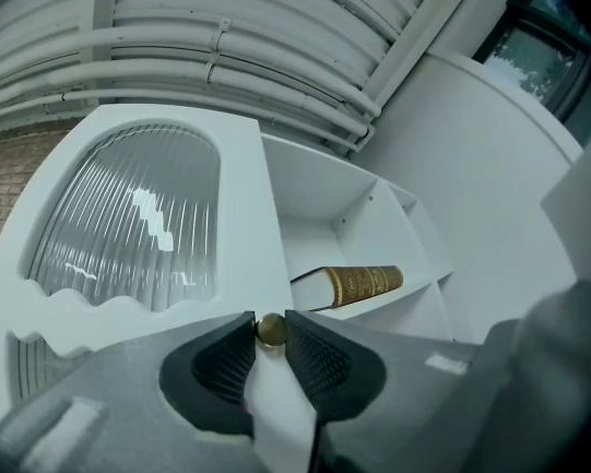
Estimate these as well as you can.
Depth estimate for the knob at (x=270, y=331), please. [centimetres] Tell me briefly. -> Looks like 10.7 centimetres.
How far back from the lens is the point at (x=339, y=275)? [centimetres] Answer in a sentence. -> I'd say 18.7 centimetres.
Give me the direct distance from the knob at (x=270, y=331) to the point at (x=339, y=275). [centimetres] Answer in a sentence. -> I'd say 10.6 centimetres.
